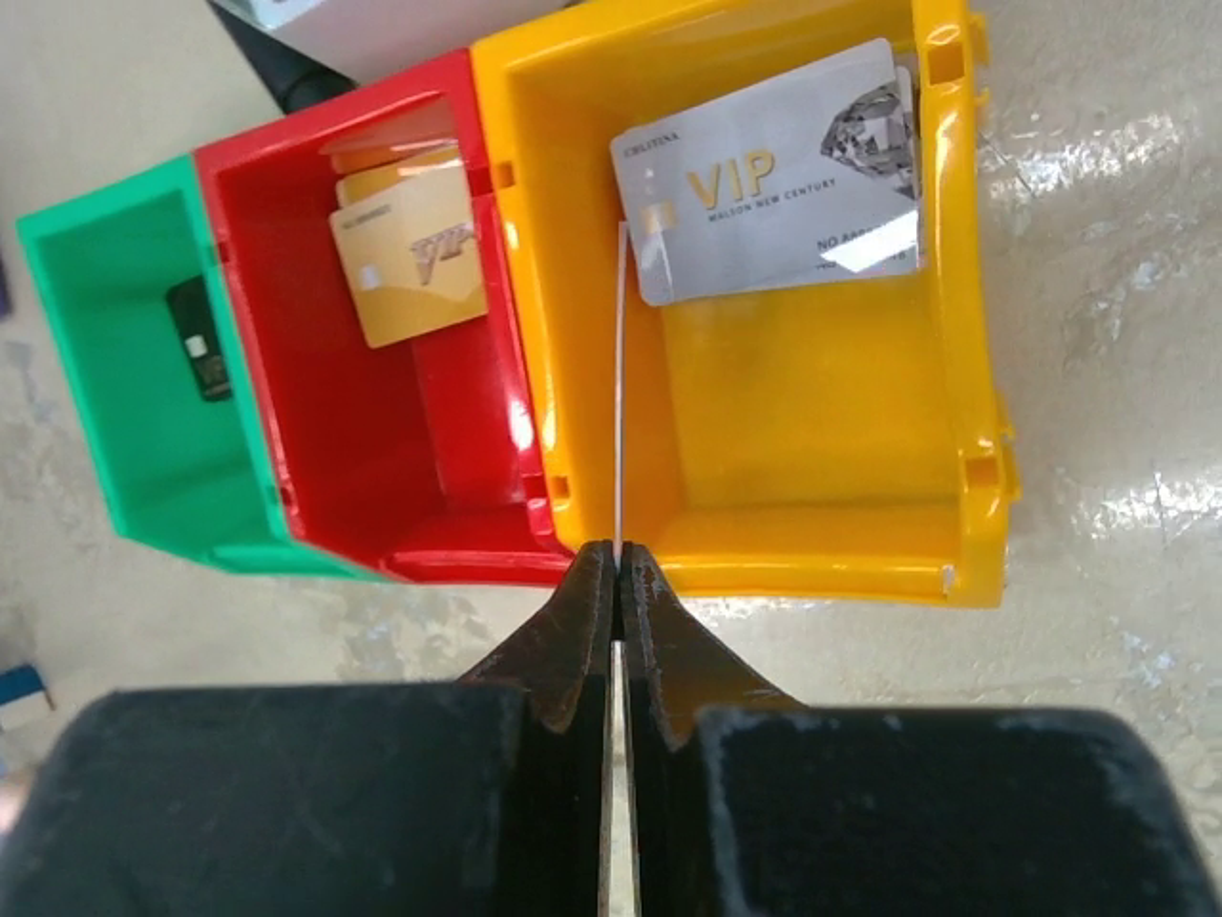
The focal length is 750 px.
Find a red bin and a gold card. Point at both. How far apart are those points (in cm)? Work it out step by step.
Red bin: pixel (405, 447), depth ≈ 32.6 cm
Gold card: pixel (405, 239), depth ≈ 27.9 cm
Difference across the image ≈ 7.7 cm
Depth difference = 32.6 − 27.9 = 4.7 cm
Straight-line distance = √(difference across the image² + depth difference²) = √(7.7² + 4.7²) = 9.0 cm
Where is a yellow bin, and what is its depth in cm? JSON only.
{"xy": [821, 438], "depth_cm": 26.3}
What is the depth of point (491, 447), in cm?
32.7
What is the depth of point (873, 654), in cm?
27.9
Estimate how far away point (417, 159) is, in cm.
26.7
